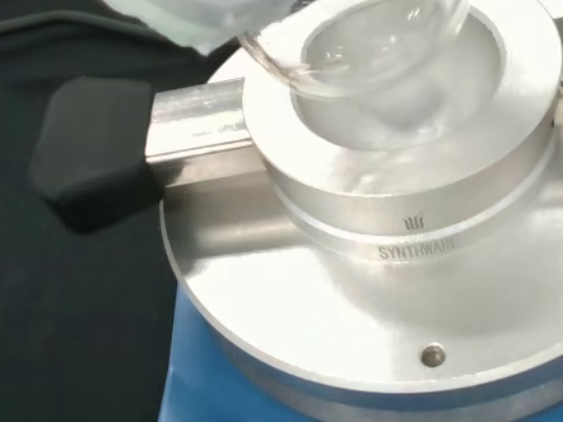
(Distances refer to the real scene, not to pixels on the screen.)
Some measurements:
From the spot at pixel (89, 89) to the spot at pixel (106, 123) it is 15mm.
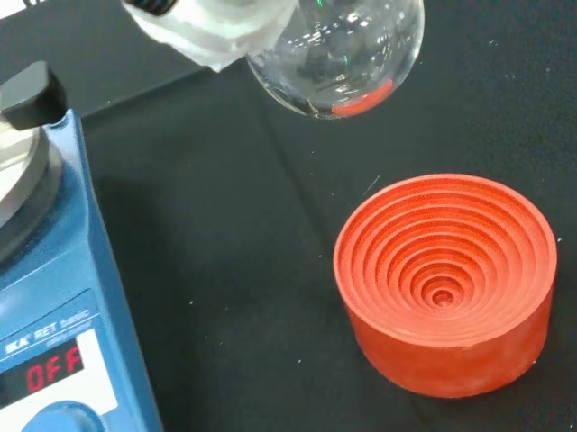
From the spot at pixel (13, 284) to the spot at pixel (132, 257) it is 95mm.
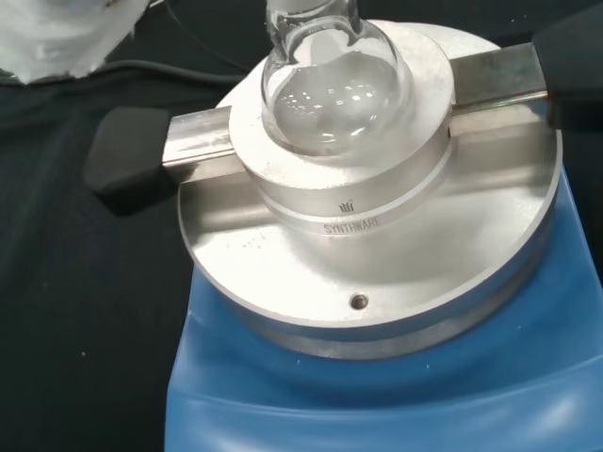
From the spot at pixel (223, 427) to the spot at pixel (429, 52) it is 147mm.
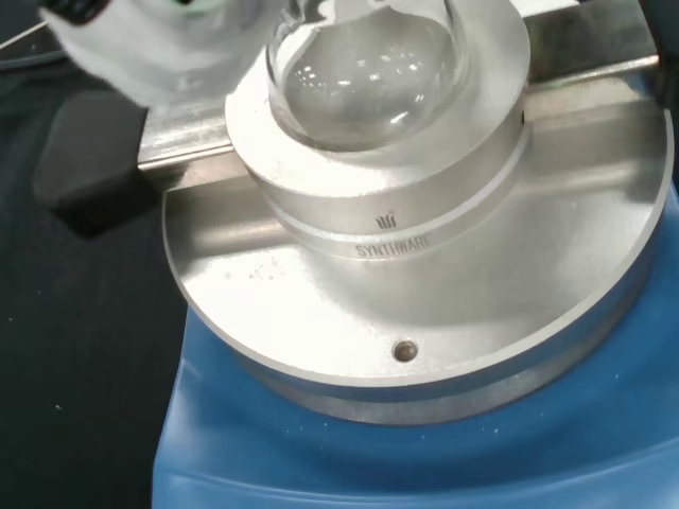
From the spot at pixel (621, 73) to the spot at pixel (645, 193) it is 29mm.
